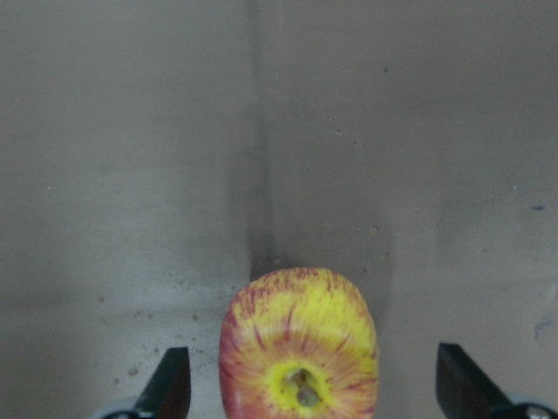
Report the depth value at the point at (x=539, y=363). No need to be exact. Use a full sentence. The distance from the camera to the point at (x=539, y=363) is 21 cm.
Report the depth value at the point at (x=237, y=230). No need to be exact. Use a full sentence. The distance from the camera to the point at (x=237, y=230) is 20 cm.
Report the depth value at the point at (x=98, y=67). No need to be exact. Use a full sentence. The distance from the camera to the point at (x=98, y=67) is 19 cm.
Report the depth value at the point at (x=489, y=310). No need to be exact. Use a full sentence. The distance from the camera to the point at (x=489, y=310) is 20 cm.
